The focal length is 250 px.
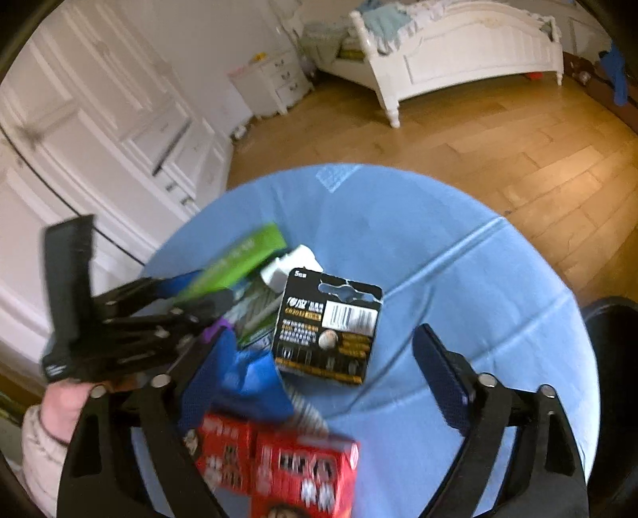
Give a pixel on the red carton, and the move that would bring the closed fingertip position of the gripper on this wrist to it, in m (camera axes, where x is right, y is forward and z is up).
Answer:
(295,466), offset (-0.013, -0.037, -0.063)

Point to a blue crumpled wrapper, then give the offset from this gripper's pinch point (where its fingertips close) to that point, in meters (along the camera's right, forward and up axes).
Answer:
(247,382), offset (-0.044, 0.003, -0.034)

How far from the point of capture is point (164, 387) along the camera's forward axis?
6.2 cm

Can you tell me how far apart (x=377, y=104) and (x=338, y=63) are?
1.530 ft

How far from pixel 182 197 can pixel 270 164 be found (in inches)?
27.59

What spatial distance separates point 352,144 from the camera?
125.4cm

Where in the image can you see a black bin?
[614, 318]

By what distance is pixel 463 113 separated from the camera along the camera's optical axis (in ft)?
3.42

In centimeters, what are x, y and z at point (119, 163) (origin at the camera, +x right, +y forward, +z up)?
(-76.4, 64.5, 38.9)

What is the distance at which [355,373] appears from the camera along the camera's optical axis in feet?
0.45

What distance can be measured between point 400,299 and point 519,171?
107.2cm

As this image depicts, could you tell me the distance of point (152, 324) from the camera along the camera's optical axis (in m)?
0.14

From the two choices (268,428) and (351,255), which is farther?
(351,255)

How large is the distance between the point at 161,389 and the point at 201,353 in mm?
25

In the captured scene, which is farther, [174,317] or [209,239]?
[209,239]

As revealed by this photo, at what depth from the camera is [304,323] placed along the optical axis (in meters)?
0.15

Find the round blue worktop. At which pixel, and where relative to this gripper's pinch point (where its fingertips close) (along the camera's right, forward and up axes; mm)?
(419, 238), offset (69, 33, 56)

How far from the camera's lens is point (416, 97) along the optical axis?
129.4cm

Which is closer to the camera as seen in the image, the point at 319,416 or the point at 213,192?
the point at 319,416

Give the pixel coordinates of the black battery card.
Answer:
(327,326)

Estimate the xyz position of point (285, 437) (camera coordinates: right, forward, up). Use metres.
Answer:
(-0.018, 0.107, -0.091)

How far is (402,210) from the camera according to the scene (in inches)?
7.06
